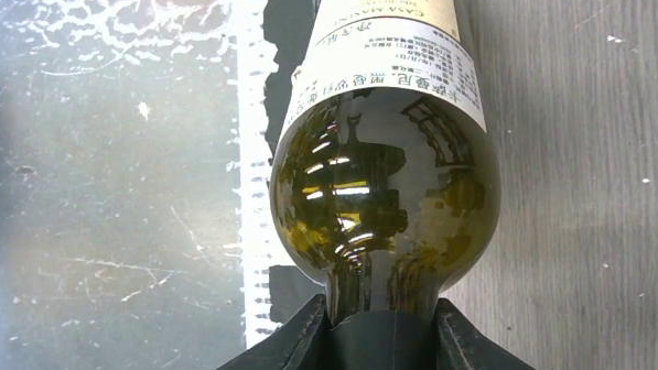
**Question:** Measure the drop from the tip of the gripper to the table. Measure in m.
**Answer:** ~0.146 metres.

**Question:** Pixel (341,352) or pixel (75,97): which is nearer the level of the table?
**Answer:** Pixel (75,97).

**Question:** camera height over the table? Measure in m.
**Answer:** ~0.284 metres.

